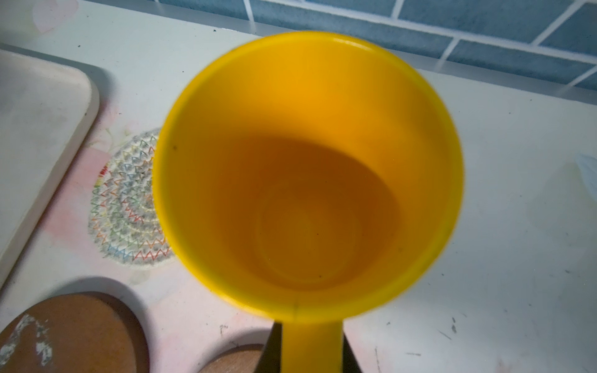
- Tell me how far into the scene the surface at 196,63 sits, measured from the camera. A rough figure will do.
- 21 centimeters
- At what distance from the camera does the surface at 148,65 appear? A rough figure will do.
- 21 centimeters
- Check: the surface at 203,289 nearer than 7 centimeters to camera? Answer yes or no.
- no
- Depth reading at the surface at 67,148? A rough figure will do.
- 18 centimeters
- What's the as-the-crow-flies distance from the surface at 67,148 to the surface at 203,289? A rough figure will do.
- 16 centimeters
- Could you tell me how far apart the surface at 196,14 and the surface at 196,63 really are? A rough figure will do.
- 8 centimeters
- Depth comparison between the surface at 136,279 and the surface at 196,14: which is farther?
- the surface at 196,14
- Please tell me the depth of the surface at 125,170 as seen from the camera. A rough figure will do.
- 18 centimeters
